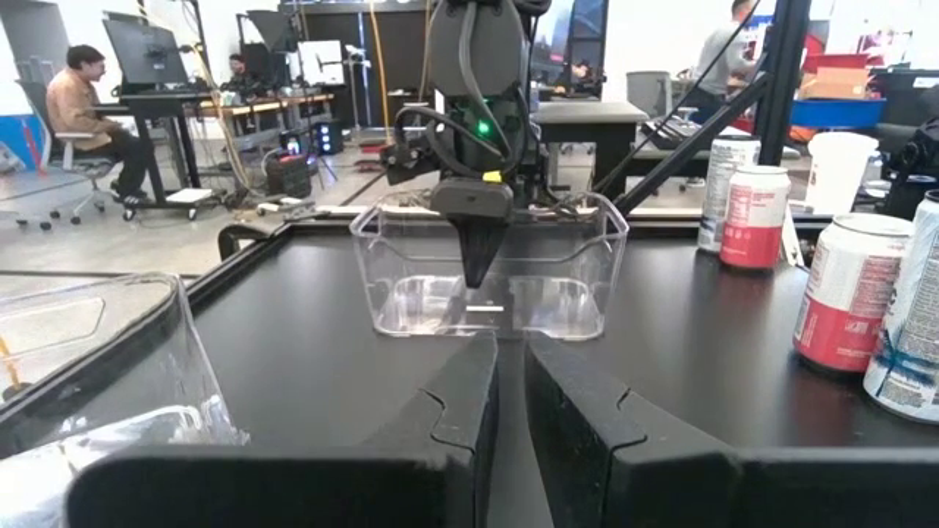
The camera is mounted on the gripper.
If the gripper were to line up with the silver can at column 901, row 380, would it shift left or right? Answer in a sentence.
The side of the gripper that the silver can at column 901, row 380 is on is the right.
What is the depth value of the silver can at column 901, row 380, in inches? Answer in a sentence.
Along the camera's viewing axis, the silver can at column 901, row 380 is 14.3 in out.
